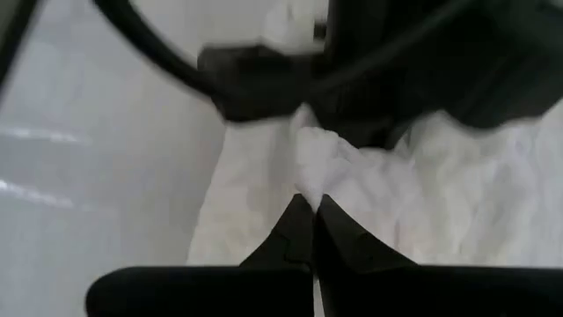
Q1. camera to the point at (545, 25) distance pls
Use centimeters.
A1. 8.7

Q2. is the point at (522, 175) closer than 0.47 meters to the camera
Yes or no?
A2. Yes

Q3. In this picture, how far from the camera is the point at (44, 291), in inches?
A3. 7.6

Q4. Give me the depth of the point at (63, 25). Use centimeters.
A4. 22.9

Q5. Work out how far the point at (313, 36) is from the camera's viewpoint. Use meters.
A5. 0.226

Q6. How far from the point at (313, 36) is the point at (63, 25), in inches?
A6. 8.0

